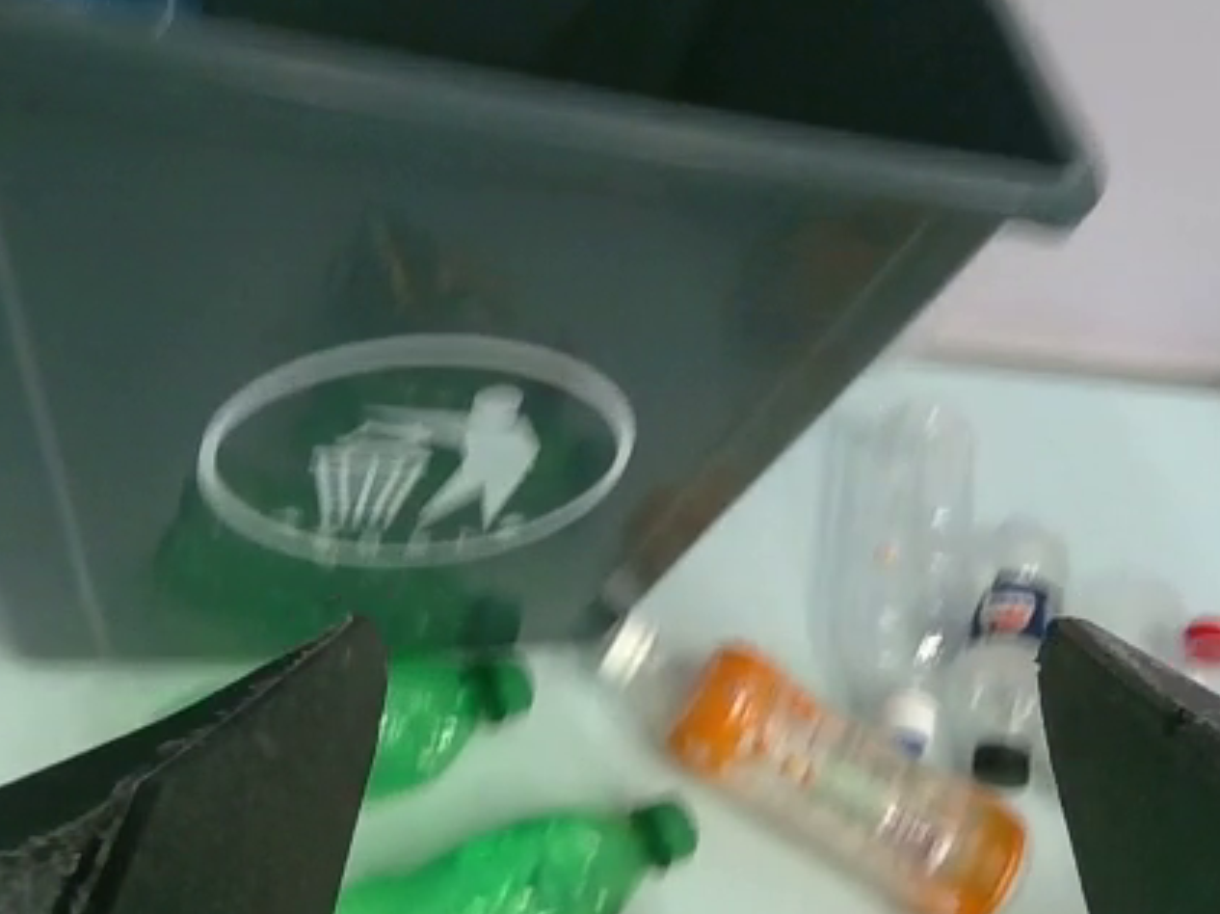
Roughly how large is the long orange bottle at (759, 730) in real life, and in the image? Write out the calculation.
True size ≈ 21.6 cm
Endpoints: (614, 637), (1011, 891)
Apparent size = √((1011 - 614)² + (891 - 637)²) = 471 px
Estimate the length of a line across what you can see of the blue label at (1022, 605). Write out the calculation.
True size ≈ 4.0 cm
Endpoints: (978, 605), (1050, 605)
Apparent size = 1050 - 978 = 72 px
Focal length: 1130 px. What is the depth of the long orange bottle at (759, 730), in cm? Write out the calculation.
Depth = focal length · true size / apparent size = 1130 · 21.6 / 471 = 51.8 cm
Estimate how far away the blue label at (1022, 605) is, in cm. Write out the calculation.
Depth = focal length · true size / apparent size = 1130 · 4.0 / 72 = 62.8 cm
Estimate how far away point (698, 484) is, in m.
0.420
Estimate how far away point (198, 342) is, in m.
0.283
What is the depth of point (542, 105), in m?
0.235
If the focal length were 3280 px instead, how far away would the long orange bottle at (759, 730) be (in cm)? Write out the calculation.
Depth = focal length · true size / apparent size = 3280 · 21.6 / 471 = 150.4 cm
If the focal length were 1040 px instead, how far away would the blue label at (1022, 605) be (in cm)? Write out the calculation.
Depth = focal length · true size / apparent size = 1040 · 4.0 / 72 = 57.8 cm
